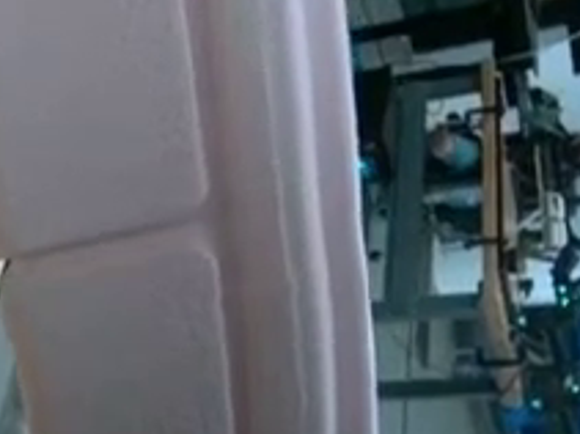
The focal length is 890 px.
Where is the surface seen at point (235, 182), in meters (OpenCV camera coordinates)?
(-0.004, -0.002, 0.067)

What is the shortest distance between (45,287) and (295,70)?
2.4 cm

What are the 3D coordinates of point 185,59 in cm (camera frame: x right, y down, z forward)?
(-0.8, -1.1, 6.6)

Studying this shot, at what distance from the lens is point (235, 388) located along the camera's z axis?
0.227 feet

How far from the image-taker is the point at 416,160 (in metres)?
3.784

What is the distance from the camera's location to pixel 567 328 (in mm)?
3727

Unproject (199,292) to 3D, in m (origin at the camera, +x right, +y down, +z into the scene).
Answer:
(-0.007, 0.006, 0.068)

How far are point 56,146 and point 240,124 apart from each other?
1.4 centimetres

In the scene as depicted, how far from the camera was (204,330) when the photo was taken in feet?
0.225

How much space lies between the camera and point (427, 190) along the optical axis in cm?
380.0

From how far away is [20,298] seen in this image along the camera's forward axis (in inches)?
2.63

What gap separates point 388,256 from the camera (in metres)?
3.667

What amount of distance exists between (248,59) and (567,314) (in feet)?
12.613

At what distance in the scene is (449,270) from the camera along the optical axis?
3.738 metres

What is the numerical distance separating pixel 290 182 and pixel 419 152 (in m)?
3.787

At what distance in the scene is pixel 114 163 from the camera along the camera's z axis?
0.217 feet

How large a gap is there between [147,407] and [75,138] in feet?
0.070

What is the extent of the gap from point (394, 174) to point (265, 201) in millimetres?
3735
